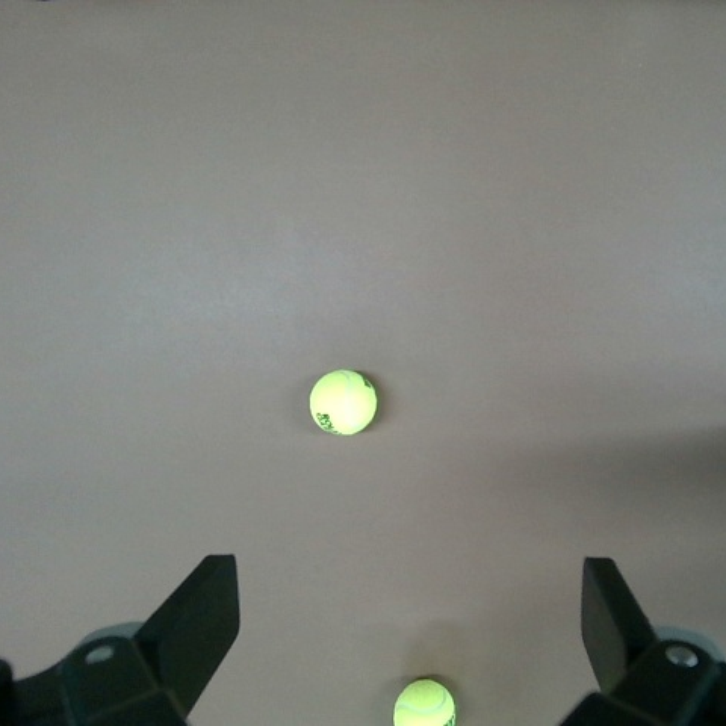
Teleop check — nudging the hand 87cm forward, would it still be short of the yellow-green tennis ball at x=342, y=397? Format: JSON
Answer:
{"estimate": false}
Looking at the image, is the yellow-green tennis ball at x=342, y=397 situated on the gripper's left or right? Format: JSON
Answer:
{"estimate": "left"}
